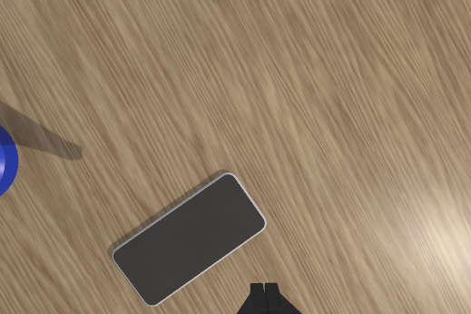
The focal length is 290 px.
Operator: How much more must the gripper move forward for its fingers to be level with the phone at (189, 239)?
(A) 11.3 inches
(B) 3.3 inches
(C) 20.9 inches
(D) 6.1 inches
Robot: (D)
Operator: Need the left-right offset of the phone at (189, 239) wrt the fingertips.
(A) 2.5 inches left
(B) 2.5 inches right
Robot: (A)
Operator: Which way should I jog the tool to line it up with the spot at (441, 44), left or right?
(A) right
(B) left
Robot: (A)
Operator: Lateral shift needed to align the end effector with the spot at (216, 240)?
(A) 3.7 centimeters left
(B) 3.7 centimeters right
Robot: (A)
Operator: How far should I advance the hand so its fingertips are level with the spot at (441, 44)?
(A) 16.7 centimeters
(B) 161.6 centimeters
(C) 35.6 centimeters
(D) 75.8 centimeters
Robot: (A)
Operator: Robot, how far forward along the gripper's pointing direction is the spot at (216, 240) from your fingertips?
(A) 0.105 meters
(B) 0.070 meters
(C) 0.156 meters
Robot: (C)
